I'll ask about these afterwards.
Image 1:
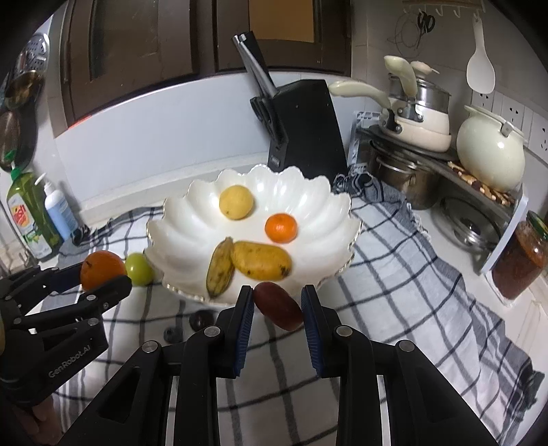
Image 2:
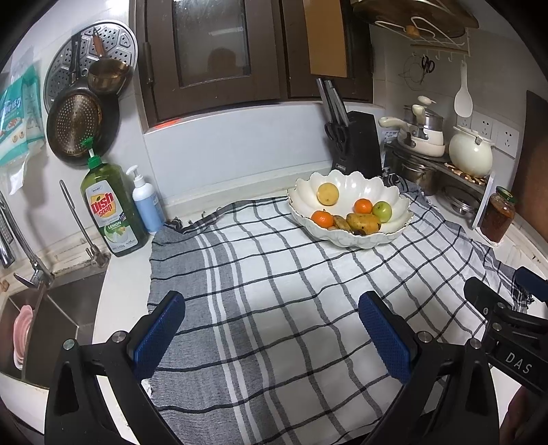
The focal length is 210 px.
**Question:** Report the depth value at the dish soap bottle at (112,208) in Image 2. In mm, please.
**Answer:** 368

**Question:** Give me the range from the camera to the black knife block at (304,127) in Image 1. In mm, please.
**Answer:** 332

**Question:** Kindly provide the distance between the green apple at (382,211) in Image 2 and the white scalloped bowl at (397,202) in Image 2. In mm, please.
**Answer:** 64

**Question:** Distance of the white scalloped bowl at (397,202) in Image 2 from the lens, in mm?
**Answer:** 444

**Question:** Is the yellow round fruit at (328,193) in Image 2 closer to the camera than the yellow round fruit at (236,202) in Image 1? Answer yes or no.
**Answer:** No.

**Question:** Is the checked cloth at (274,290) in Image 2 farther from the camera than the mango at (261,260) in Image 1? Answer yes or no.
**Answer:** Yes.

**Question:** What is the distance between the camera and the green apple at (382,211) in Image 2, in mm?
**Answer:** 428

